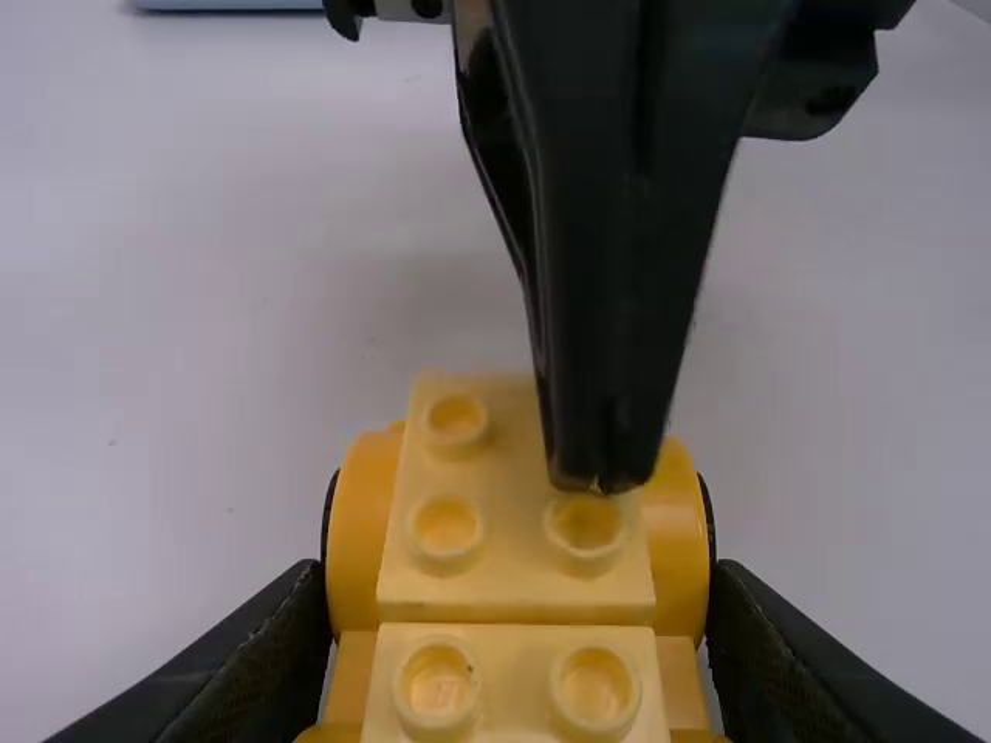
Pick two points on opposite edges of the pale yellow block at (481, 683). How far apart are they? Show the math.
Actual size ~ 3.1 cm
Edges: (370, 683), (660, 683)
Size in pixels = 660 - 370 = 290 px
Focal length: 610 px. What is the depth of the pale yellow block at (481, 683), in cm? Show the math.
Depth = focal length * actual size / size in pixels = 610 * 3.1 / 290 = 6.5 cm
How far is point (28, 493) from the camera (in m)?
0.127
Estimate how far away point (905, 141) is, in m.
0.247
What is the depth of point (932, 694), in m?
0.100
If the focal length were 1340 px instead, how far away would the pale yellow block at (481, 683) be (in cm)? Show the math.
Depth = focal length * actual size / size in pixels = 1340 * 3.1 / 290 = 14.3 cm
